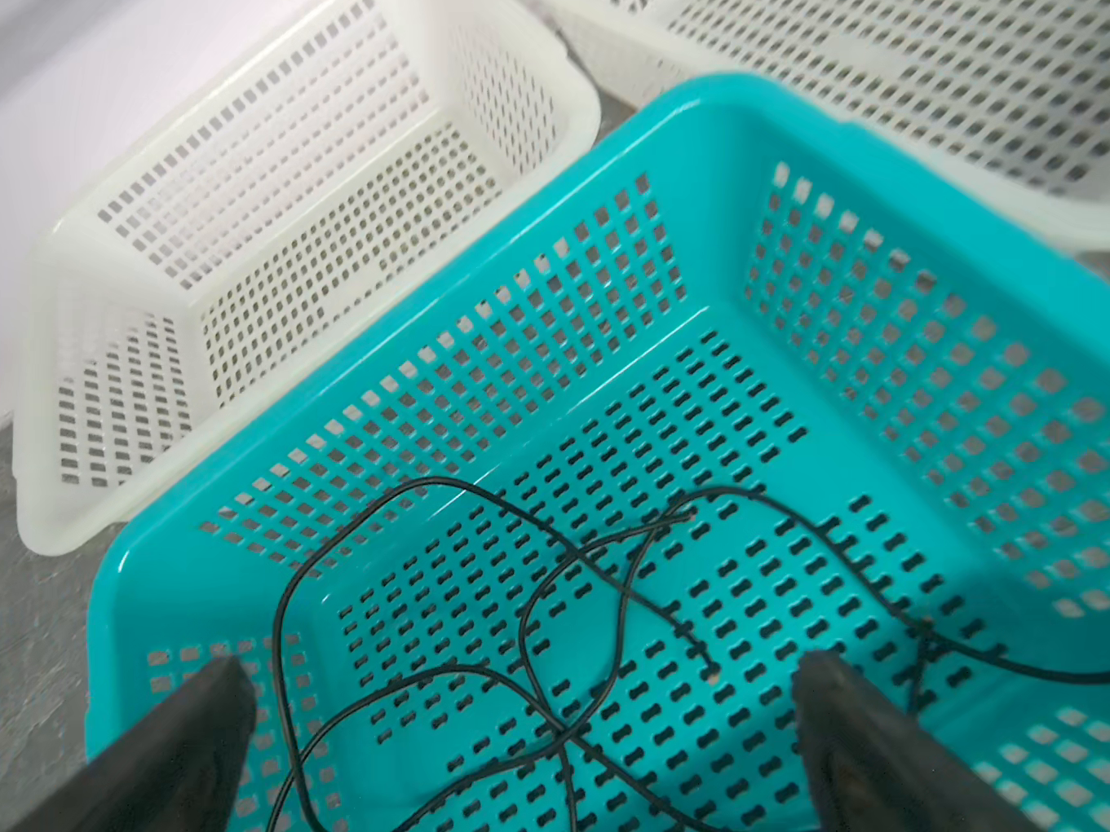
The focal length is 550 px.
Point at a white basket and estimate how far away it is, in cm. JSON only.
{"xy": [361, 147], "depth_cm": 44.0}
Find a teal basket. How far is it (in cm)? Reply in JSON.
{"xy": [753, 307], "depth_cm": 27.1}
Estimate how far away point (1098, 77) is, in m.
0.271
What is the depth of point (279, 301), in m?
0.426
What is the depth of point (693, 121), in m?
0.222
